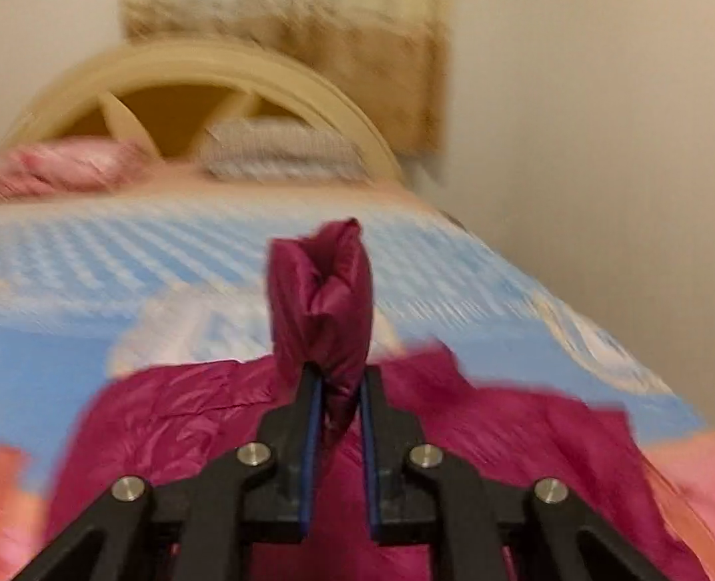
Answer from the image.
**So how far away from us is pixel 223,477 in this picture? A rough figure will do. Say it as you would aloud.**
Sixty-eight millimetres.

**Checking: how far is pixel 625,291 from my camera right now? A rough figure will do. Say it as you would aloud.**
One thousand two hundred seventy-nine millimetres.

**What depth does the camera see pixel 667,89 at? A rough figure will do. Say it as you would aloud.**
Nine hundred sixty-two millimetres.

